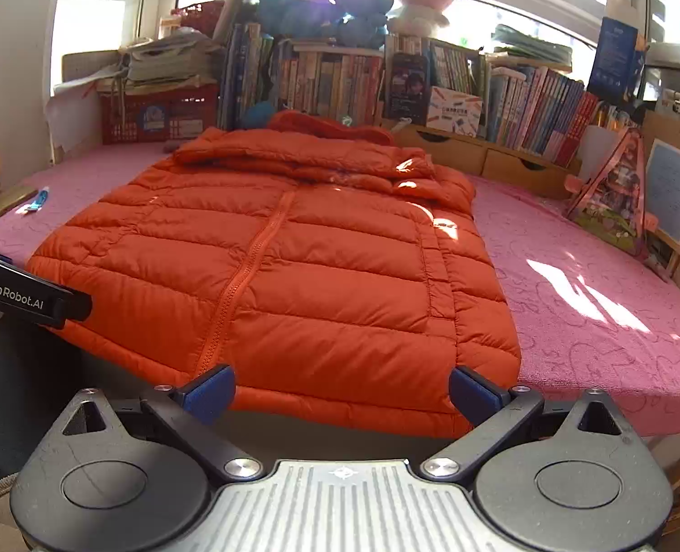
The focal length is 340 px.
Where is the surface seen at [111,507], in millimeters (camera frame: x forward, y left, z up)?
(37, 39, -38)

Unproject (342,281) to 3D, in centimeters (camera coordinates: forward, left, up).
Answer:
(24.2, -0.2, -0.4)

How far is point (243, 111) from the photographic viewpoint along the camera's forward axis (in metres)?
0.69

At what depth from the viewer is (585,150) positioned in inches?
23.85

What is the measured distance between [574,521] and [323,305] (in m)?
0.19

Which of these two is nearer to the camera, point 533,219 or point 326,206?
point 326,206

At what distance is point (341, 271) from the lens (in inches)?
10.02

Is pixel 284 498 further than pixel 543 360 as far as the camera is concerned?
No

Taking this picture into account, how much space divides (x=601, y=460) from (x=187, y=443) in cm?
8.9

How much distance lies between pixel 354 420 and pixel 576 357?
7.73 inches

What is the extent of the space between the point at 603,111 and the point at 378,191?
634mm

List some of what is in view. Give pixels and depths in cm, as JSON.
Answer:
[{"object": "pink bag", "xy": [617, 198], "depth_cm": 48.2}]

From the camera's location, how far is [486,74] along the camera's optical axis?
62.3 centimetres

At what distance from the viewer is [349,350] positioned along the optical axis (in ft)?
0.64

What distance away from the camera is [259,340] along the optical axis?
20.3cm

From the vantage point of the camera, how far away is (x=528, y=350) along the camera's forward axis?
0.23 meters

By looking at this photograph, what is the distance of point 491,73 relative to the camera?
63.0 cm

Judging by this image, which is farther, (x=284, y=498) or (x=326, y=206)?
(x=326, y=206)
